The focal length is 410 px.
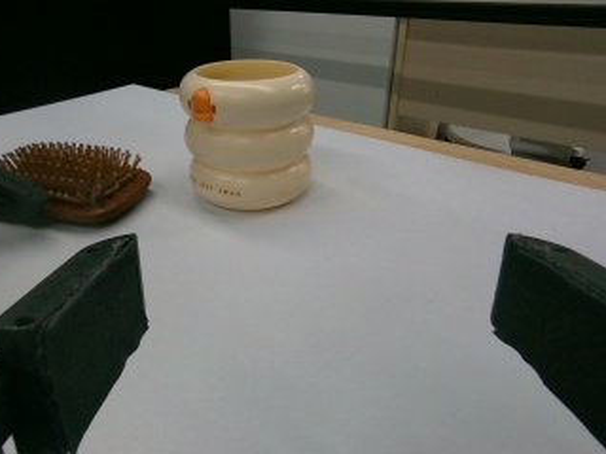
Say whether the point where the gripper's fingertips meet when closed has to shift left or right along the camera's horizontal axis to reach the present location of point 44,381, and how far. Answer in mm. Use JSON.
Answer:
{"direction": "left", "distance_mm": 40}

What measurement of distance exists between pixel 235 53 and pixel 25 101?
2.759 ft

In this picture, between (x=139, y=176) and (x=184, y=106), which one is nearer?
(x=184, y=106)

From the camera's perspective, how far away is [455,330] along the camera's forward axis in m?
0.223

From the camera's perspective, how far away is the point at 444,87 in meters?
1.406

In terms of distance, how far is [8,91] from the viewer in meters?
1.231

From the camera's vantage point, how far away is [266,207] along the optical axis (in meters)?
0.320

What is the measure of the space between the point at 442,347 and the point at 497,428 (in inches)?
1.77

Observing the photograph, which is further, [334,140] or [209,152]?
[334,140]

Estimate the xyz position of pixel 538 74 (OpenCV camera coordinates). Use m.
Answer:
(0.693, -0.450, 1.243)

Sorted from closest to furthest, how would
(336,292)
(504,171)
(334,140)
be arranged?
(336,292)
(504,171)
(334,140)

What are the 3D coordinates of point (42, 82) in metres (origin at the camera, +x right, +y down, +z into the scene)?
(-0.860, -0.479, 1.303)

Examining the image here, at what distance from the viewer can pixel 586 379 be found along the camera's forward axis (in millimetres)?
76

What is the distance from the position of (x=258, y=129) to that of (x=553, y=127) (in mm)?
1307

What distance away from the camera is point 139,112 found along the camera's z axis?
21.55 inches

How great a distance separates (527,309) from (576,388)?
0.017 meters

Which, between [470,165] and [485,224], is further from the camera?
[470,165]

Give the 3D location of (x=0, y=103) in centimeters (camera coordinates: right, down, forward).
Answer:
(-94.2, -38.7, 122.2)

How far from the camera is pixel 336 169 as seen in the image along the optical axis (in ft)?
1.310

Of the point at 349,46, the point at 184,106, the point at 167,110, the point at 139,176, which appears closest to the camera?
the point at 184,106

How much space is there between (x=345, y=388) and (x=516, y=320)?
11.6cm

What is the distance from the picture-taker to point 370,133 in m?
0.518

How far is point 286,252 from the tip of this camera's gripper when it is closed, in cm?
16.9

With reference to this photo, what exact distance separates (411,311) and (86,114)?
50.9 cm

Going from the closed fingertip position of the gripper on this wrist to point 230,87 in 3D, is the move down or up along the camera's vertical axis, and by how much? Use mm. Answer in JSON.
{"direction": "up", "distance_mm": 100}

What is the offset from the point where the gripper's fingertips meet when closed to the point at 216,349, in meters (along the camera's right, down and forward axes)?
(-0.047, 0.056, 0.096)

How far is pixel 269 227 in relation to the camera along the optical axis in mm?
306
